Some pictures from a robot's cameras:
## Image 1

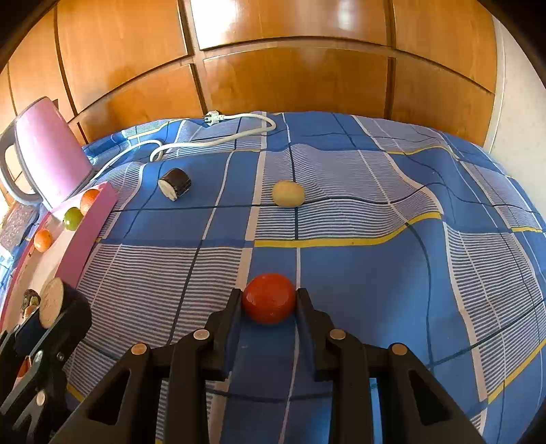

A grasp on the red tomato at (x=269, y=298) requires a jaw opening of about 0.03 m.
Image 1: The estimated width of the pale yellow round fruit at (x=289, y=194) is 0.03 m.
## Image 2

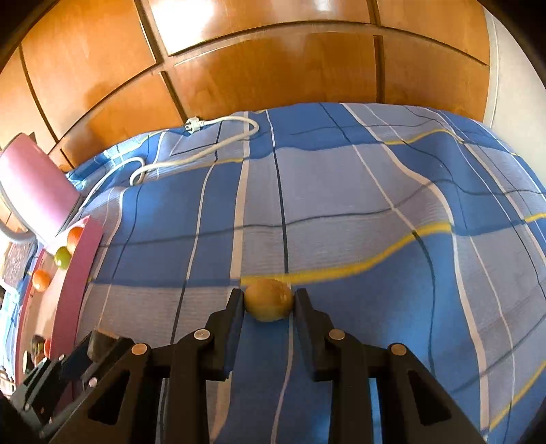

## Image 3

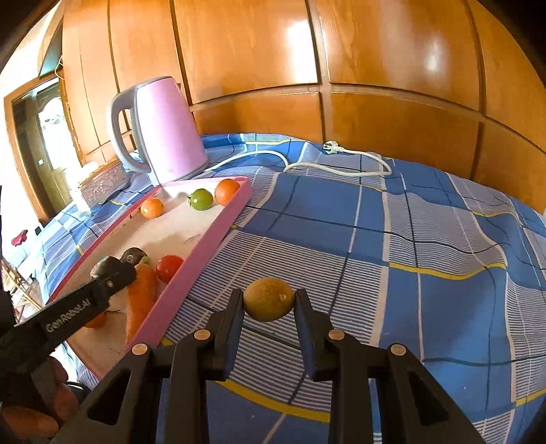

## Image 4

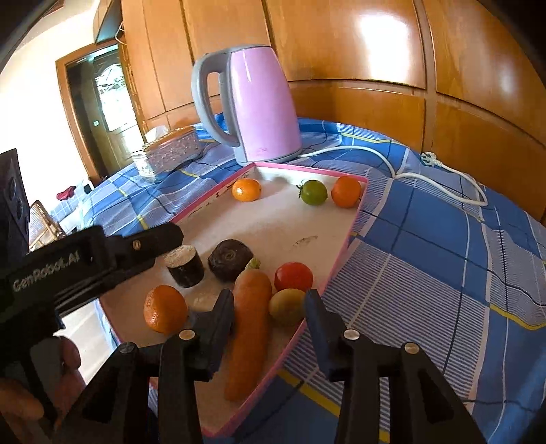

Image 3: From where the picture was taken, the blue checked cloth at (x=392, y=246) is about 0.20 m away.
